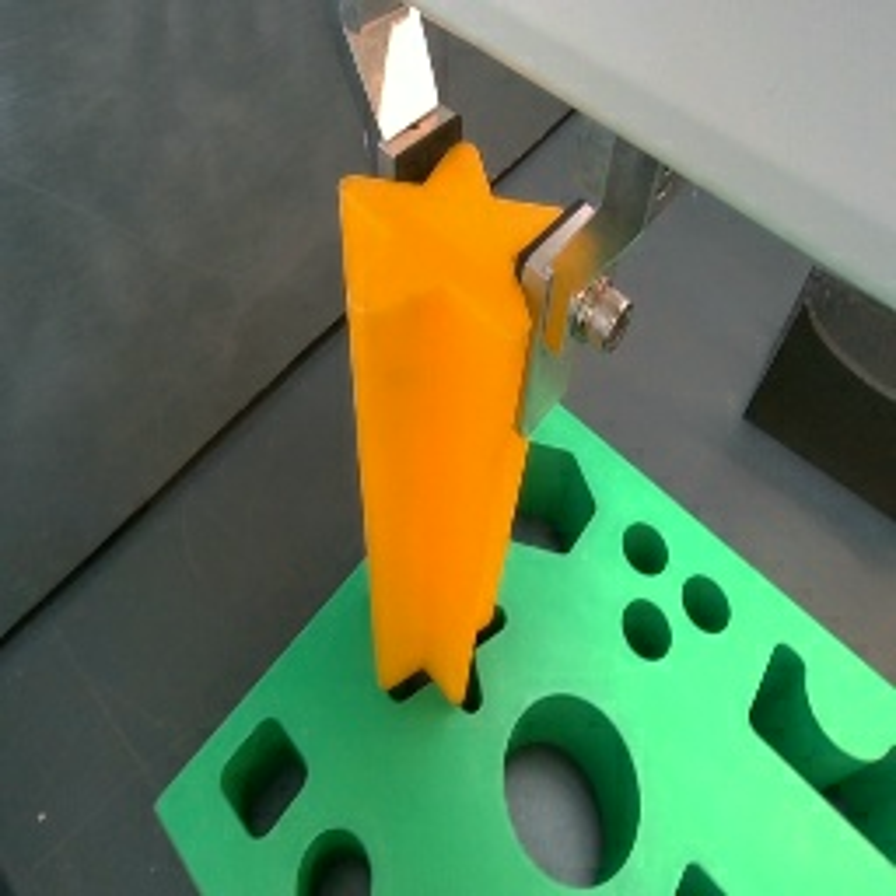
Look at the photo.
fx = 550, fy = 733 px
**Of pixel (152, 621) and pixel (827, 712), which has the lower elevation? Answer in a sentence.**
The one that's lower is pixel (152, 621).

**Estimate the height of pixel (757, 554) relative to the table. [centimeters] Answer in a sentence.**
Pixel (757, 554) is 0.0cm above the table.

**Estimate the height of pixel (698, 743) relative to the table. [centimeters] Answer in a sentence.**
Measured up from the table, pixel (698, 743) is at 4.9cm.

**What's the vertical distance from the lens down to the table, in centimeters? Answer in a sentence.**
The camera is 27.0cm above the table.

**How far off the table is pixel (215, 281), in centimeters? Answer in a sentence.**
Relative to the table, the height of pixel (215, 281) is 5.1cm.

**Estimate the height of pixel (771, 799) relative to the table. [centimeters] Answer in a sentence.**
Pixel (771, 799) is 4.9cm above the table.

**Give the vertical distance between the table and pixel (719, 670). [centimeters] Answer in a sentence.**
Measured up from the table, pixel (719, 670) is at 4.9cm.

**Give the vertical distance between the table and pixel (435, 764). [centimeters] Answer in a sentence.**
Relative to the table, the height of pixel (435, 764) is 4.9cm.

